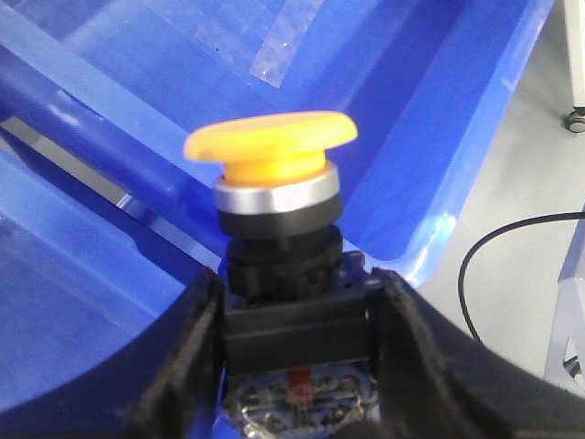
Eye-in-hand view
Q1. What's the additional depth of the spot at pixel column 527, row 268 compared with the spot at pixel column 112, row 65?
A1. 83.1 cm

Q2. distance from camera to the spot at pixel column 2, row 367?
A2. 27.9 cm

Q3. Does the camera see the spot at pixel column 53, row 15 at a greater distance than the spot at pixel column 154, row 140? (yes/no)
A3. Yes

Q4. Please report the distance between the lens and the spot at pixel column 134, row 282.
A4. 16.4 cm

